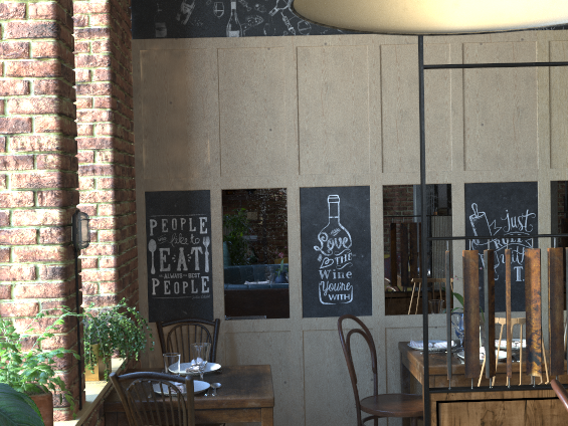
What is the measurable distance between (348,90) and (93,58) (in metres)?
1.56

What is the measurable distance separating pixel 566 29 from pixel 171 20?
2310mm

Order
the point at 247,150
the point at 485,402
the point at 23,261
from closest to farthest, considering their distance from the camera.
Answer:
1. the point at 23,261
2. the point at 485,402
3. the point at 247,150

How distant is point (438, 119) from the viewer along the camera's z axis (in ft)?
17.1

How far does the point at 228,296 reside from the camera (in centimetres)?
517

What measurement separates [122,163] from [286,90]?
1.11m

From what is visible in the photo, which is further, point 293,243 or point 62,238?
point 293,243

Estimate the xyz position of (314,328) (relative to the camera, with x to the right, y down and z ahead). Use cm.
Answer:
(18, 68, 519)

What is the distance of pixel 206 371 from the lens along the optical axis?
175 inches

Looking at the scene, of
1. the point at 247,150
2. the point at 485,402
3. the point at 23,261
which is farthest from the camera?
the point at 247,150

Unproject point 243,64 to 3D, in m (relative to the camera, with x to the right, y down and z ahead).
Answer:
(-0.24, -0.86, 5.15)

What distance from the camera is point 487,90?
5.21 metres

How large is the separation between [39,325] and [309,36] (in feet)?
8.75

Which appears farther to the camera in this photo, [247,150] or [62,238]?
[247,150]

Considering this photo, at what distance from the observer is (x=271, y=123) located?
5.16 metres

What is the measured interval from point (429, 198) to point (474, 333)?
1.83 meters

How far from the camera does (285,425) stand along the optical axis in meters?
5.20

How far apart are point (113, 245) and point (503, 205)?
2311 mm

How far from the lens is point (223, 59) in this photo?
515cm

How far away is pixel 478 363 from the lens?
11.4 feet

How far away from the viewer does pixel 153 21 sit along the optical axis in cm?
514

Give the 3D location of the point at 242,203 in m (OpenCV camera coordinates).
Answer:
(-0.24, -0.06, 5.17)

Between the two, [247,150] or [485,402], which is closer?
[485,402]
